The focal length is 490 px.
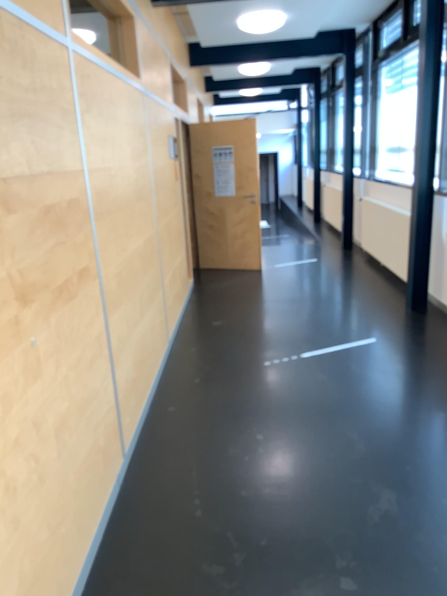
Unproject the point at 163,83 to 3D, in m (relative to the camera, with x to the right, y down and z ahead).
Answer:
(-0.59, -2.05, 4.80)

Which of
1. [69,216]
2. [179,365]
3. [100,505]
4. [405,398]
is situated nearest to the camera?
[69,216]

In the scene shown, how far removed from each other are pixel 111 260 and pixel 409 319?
3047mm

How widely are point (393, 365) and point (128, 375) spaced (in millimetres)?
1968

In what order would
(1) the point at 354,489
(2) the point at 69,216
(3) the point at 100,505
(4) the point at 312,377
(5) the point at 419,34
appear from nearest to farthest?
(2) the point at 69,216
(3) the point at 100,505
(1) the point at 354,489
(4) the point at 312,377
(5) the point at 419,34

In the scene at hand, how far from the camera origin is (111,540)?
2088mm

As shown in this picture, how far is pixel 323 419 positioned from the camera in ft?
9.55

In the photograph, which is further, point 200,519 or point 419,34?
point 419,34

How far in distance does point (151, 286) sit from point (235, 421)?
3.76 ft

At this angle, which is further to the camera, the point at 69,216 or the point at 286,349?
the point at 286,349

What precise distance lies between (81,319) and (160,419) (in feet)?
4.03

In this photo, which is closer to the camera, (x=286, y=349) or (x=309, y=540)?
(x=309, y=540)

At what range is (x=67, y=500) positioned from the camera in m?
1.76

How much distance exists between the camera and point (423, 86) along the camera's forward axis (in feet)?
13.8

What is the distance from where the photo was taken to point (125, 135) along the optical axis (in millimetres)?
2922

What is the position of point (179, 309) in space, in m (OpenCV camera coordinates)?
(-0.42, 0.18, 4.70)

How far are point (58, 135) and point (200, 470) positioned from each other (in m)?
1.74

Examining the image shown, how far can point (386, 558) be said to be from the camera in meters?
1.91

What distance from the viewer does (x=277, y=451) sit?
2633mm

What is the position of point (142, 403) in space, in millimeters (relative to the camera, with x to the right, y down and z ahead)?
(-509, 704, 3070)

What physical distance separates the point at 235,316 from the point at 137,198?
6.38ft

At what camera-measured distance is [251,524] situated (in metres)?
2.13

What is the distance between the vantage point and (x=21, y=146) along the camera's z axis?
60.2 inches
